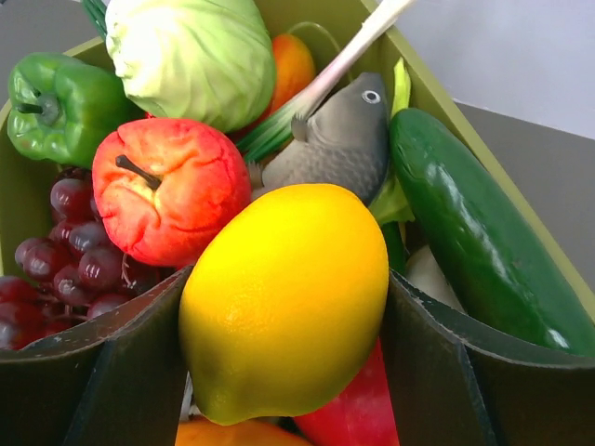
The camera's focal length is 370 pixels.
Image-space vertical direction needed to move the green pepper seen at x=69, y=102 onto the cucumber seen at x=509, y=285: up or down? down
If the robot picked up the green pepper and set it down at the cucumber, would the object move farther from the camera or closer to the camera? closer
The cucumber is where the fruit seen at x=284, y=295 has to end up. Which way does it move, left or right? right
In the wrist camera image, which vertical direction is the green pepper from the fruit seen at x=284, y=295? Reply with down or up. up
